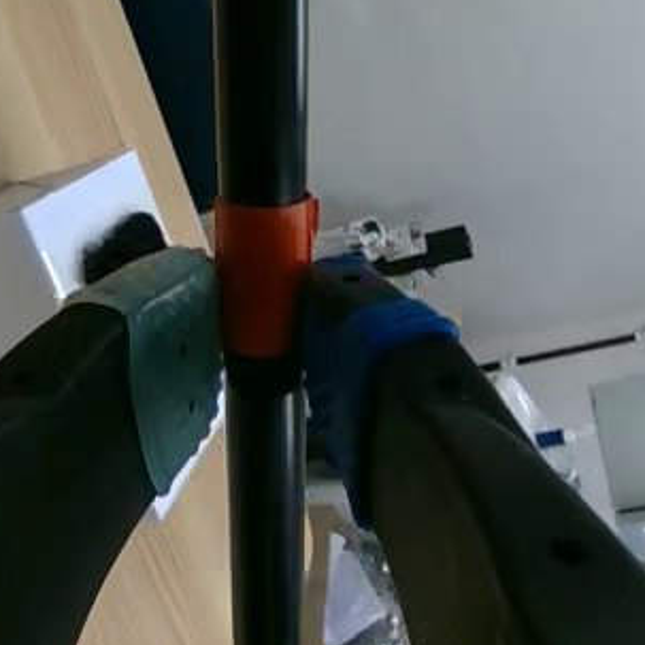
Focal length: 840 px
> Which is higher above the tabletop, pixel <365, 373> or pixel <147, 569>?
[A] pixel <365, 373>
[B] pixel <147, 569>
A
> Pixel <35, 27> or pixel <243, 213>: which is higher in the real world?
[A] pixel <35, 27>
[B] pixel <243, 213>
B
